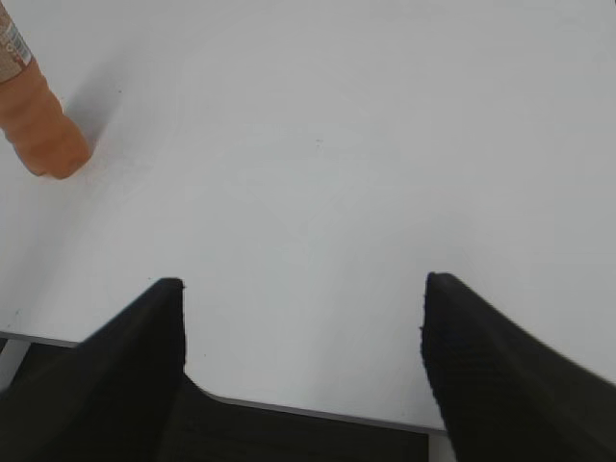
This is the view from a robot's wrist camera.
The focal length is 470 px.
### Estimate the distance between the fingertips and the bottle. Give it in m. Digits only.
0.391

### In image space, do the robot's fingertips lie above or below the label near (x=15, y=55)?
below

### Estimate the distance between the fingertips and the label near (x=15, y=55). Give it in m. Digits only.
0.340

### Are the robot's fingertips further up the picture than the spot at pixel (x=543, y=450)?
yes

